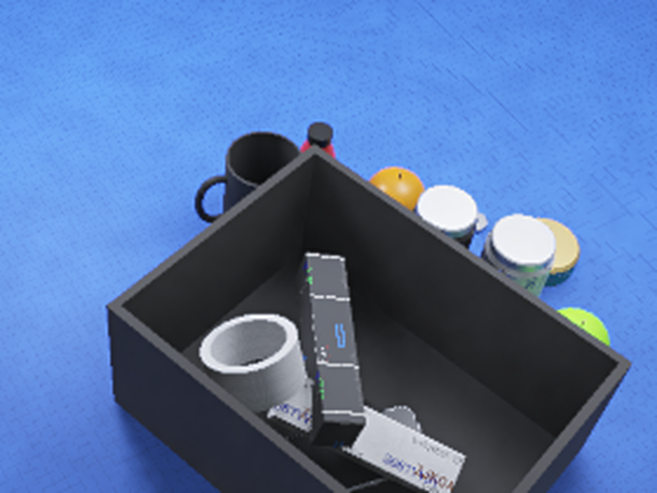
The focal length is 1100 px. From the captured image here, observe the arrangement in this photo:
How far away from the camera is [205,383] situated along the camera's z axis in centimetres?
98.1

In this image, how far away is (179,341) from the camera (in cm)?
117.6

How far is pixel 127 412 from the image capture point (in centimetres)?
114.4

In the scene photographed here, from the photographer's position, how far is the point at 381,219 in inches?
45.90

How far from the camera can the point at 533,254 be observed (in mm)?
1197

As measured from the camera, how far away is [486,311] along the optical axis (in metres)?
1.135

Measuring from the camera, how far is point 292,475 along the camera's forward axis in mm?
964

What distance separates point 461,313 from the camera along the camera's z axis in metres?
1.166

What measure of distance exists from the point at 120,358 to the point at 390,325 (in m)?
0.327

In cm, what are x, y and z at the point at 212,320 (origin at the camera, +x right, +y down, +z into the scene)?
(-12.8, 8.2, 121.3)

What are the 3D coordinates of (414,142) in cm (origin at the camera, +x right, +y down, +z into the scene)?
(11.2, -13.6, 144.6)

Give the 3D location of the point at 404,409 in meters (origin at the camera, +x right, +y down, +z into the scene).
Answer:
(0.081, 0.173, 1.167)

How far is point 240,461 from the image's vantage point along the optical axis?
102.2cm
